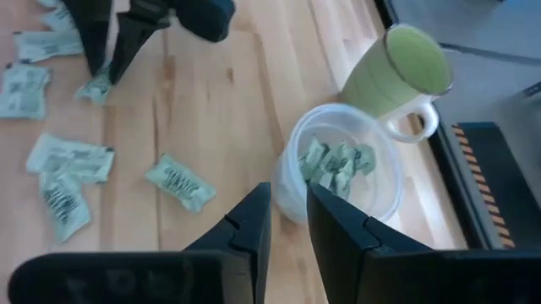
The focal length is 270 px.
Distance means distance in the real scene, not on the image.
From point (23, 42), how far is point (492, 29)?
344.0cm

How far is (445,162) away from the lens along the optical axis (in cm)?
36.9

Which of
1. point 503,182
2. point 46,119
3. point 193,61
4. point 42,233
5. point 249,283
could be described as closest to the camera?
point 249,283

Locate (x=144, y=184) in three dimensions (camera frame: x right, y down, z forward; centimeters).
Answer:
(-11.0, 3.0, 24.2)

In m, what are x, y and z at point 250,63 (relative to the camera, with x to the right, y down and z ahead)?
(-0.022, -0.105, 0.333)

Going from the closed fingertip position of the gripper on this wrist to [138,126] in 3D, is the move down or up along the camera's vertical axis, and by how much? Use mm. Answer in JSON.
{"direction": "up", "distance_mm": 41}

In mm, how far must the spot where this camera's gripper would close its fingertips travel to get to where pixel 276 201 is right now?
163

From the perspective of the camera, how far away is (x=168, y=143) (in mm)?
263

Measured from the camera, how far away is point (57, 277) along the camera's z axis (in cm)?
3.5

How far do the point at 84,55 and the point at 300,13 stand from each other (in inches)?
11.17

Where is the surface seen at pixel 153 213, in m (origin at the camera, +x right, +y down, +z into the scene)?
(-0.099, 0.054, 0.236)

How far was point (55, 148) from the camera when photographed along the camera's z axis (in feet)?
0.74

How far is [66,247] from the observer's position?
20.7 cm

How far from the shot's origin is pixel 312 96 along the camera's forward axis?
34.7cm

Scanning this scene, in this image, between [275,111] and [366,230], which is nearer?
[366,230]

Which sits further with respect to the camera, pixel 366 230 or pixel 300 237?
pixel 300 237

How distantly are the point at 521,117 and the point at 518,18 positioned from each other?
1.45m

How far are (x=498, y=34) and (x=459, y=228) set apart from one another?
3.16 m

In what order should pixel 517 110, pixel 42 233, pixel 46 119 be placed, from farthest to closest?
pixel 517 110 → pixel 46 119 → pixel 42 233

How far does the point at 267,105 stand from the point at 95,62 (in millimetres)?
174

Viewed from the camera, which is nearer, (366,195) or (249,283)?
(249,283)

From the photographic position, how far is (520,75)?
239.0 centimetres

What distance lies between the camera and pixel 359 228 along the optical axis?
7.1cm

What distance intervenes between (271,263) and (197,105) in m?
0.17

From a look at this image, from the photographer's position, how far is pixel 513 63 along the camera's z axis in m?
2.44

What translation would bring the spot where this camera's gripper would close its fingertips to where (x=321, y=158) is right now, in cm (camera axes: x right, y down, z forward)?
(4.0, -1.1, 15.9)

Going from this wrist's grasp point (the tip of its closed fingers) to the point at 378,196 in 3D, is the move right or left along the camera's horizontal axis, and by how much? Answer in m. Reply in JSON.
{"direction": "right", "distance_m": 0.087}
